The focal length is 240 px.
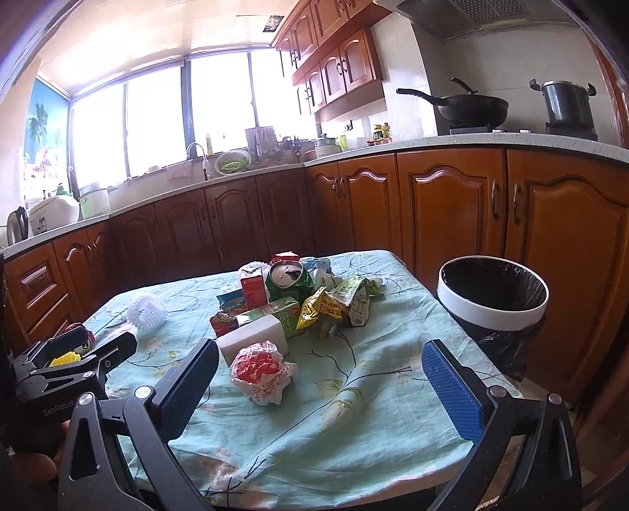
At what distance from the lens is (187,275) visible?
144.7 cm

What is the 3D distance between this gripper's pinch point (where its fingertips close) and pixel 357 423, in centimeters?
11.7

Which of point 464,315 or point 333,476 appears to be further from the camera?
point 464,315

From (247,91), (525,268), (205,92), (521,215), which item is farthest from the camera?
(247,91)

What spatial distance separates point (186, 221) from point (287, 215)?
688mm

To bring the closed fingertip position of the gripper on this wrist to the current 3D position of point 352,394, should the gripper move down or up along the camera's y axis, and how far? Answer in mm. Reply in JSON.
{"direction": "down", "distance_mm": 79}

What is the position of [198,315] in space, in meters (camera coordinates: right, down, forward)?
(-0.223, 0.084, 0.402)

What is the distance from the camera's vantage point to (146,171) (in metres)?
1.595

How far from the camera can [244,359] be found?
216 mm

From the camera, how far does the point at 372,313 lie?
0.344 meters

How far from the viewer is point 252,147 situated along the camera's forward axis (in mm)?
1726

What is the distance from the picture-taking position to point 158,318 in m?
0.369

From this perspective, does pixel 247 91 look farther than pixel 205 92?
Yes

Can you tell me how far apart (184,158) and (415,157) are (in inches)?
76.77

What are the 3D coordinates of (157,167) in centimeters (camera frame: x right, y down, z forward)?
(-138.7, -87.7, 159.4)

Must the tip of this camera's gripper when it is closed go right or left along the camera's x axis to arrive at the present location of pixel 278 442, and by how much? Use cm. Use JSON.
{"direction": "left", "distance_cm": 3.5}

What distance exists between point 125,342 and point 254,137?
1.964 meters

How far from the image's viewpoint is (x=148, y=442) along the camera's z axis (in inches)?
1.58

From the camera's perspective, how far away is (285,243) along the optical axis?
1689mm

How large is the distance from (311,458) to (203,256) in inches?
60.50

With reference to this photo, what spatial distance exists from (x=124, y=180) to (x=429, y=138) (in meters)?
2.196

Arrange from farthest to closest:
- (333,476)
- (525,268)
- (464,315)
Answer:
1. (525,268)
2. (464,315)
3. (333,476)

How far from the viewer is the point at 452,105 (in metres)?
0.643

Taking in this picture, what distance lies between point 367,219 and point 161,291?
931 millimetres

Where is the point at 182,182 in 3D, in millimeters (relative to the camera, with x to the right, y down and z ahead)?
(-1122, -719, 1670)

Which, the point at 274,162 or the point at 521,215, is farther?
the point at 274,162

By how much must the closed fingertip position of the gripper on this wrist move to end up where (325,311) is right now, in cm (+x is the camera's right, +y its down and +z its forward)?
(0.6, 1.3, 15.5)
